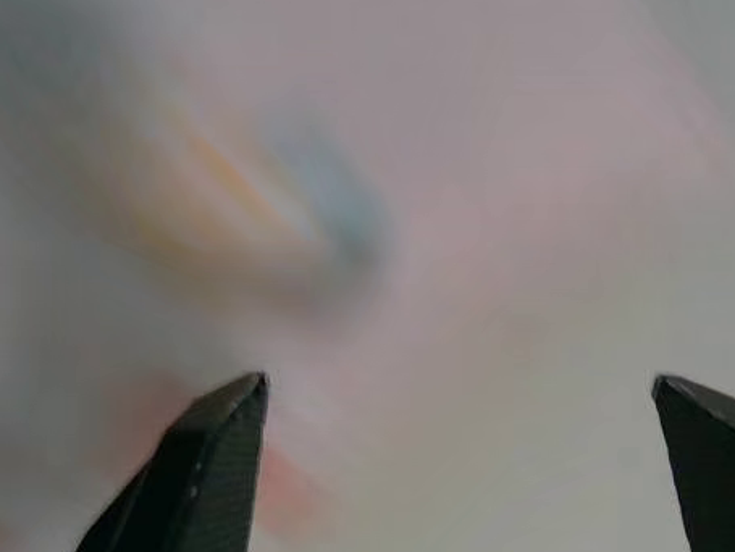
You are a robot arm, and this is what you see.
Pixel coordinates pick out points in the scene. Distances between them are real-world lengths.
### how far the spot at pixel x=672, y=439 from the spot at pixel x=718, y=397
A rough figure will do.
0.01 meters

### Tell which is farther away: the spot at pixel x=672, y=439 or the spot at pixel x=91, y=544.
the spot at pixel x=672, y=439

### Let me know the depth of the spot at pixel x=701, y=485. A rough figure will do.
0.09 meters

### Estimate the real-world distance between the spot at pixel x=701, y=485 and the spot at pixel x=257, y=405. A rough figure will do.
0.07 meters

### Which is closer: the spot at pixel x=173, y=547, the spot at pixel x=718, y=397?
the spot at pixel x=173, y=547

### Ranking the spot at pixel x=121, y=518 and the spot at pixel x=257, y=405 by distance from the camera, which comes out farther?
the spot at pixel x=257, y=405

